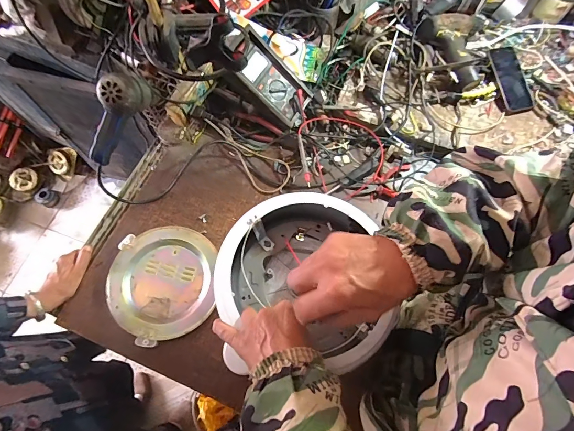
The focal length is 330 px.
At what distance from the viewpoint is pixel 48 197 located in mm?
1413

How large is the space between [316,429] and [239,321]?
159 mm

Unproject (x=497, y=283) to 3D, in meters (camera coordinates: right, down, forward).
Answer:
(0.217, 0.070, 0.342)

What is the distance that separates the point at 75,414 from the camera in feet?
1.380

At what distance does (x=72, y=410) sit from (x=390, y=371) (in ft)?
1.360

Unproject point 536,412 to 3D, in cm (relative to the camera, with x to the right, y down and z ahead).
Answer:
(16.6, 13.1, 22.1)

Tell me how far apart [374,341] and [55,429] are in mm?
382

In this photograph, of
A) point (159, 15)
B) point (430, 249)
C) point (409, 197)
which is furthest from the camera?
point (159, 15)

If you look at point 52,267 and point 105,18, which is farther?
point 52,267

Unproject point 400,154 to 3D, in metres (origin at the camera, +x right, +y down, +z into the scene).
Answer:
(0.255, -0.136, 0.747)

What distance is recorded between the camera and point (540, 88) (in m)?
0.787

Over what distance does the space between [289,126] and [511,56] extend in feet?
1.914

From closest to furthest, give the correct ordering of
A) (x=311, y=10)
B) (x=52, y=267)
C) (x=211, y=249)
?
(x=211, y=249)
(x=311, y=10)
(x=52, y=267)

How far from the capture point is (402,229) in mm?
325

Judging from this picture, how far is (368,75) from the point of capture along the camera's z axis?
0.786 m

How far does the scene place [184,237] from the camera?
63.9 centimetres

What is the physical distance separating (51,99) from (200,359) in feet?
2.726

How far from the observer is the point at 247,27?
655 mm

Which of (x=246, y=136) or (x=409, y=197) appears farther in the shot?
(x=246, y=136)

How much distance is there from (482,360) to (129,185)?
686 millimetres

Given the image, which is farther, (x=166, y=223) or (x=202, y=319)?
(x=166, y=223)

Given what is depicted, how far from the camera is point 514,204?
326mm

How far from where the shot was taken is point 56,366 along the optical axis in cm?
47.6
